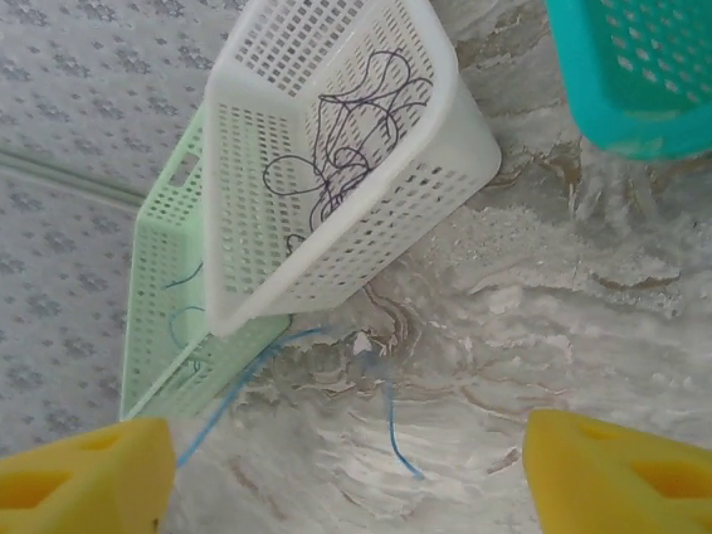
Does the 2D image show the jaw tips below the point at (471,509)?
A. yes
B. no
B
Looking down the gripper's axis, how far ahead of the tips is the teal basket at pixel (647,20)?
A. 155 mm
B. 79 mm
A
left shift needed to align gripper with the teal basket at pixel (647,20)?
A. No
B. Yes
A
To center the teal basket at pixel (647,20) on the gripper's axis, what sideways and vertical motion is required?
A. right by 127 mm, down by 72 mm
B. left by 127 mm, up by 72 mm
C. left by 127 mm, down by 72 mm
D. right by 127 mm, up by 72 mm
D
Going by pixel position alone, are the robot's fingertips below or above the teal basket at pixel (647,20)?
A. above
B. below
B
